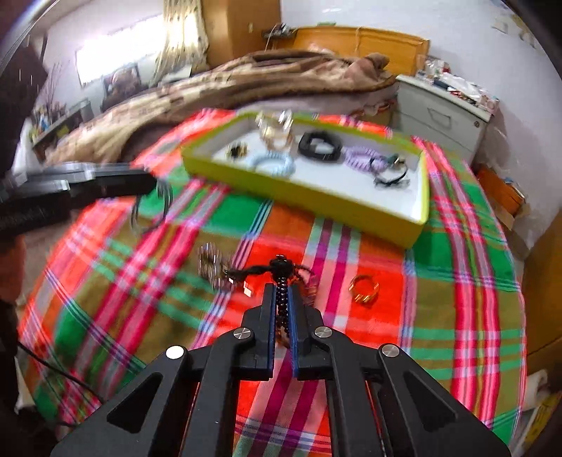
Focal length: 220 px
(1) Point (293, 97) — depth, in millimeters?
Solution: approx. 536 millimeters
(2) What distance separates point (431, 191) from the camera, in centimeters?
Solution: approx. 21.6 centimeters
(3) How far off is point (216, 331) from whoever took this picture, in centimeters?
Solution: approx. 13.2 centimeters
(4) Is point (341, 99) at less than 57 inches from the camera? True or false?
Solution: true
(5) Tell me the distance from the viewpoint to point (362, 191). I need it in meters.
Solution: approx. 0.213 meters
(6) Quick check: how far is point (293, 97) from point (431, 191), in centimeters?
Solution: approx. 49.2 centimeters
